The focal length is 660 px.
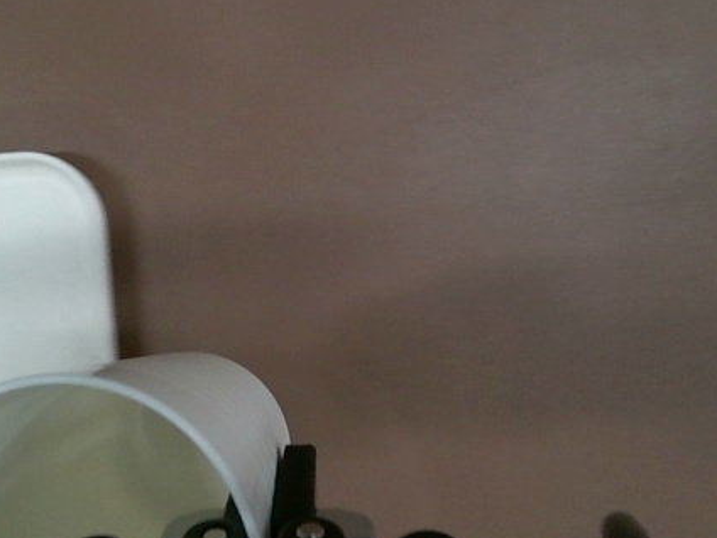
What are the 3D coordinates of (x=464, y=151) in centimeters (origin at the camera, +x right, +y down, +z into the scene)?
(4.6, -5.2, 28.8)

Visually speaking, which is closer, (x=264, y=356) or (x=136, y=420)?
(x=136, y=420)

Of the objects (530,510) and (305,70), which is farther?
(530,510)

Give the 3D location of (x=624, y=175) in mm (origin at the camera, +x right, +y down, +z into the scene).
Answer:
(116, -41, 291)

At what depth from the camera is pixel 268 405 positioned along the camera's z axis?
7.63 inches

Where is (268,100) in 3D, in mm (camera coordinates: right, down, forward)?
(-40, -74, 284)

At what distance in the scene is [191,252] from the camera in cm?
29.0

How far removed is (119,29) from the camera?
0.917 feet

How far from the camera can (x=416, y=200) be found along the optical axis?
0.29 meters

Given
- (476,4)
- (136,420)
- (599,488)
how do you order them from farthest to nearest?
(599,488)
(476,4)
(136,420)

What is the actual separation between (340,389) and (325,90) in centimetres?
13.4

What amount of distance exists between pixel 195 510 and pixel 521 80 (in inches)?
8.47

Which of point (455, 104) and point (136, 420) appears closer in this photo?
point (136, 420)

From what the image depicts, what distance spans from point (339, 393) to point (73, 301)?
0.415ft

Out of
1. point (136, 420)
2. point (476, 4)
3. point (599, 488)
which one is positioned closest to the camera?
point (136, 420)

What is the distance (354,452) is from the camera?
300 mm

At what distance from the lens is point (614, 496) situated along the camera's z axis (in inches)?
11.99

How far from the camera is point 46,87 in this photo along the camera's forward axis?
0.28 m

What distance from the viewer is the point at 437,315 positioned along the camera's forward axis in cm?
29.5

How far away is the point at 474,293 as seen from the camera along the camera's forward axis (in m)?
0.29

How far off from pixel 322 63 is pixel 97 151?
10.8 centimetres

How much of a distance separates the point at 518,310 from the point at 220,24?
182 mm

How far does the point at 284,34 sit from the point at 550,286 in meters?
0.16
